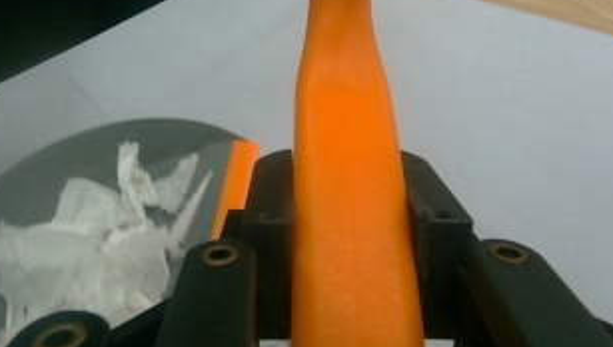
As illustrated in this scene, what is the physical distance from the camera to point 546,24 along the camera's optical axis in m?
0.335

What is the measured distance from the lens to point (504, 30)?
33.8 cm

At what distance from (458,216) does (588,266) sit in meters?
0.172

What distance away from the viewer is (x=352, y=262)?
79mm

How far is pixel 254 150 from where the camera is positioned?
0.281 metres

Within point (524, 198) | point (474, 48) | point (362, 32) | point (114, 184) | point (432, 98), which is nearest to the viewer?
point (362, 32)

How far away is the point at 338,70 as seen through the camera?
0.103 meters

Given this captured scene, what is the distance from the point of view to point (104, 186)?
0.894 feet

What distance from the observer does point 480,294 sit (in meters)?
0.068

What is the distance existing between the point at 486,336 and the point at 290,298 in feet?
0.108

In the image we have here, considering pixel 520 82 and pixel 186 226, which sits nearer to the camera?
pixel 186 226

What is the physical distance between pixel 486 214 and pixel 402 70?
0.136 meters

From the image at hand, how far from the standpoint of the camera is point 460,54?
0.326m

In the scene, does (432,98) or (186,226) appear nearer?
(186,226)

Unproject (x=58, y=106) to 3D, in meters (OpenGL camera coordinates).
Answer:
(-0.206, 0.056, -0.354)

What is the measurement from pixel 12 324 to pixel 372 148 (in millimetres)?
230

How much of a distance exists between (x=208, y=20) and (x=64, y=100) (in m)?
0.150

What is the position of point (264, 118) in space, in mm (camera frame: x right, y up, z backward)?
(-30, 39, -309)

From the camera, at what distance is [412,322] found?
0.074 metres

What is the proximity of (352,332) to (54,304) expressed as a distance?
210 millimetres

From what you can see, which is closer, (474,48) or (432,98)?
(432,98)

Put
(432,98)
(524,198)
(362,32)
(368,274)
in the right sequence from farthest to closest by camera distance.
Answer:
(432,98) → (524,198) → (362,32) → (368,274)

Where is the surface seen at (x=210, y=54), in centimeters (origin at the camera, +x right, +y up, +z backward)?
(-8.3, 10.4, -37.3)
